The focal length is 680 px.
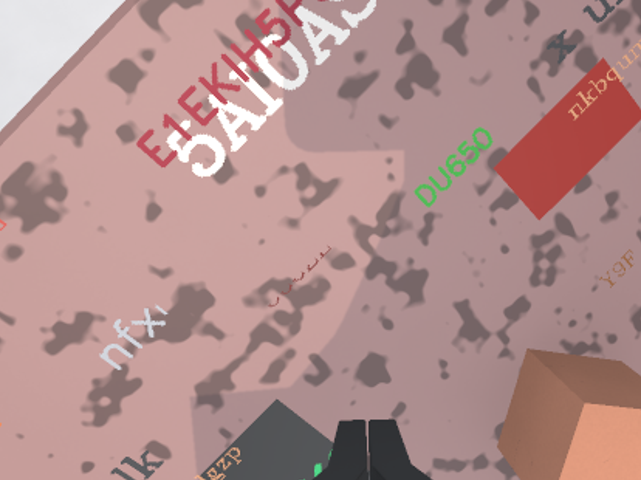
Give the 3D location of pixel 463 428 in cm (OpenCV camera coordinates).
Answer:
(3.7, 4.9, 17.5)

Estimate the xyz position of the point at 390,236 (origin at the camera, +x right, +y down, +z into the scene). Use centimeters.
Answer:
(1.6, -0.1, 15.8)

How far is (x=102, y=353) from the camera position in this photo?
0.154 m

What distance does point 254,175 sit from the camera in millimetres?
149

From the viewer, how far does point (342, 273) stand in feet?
0.519

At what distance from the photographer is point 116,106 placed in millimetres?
141

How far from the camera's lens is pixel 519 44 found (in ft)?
0.493

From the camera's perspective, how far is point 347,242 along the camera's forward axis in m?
0.156

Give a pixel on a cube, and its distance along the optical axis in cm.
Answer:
(590,437), 14.7 cm

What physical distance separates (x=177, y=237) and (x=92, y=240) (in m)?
0.017

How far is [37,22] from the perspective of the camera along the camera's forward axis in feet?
2.914

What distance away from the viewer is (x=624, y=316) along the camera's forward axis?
0.174 meters
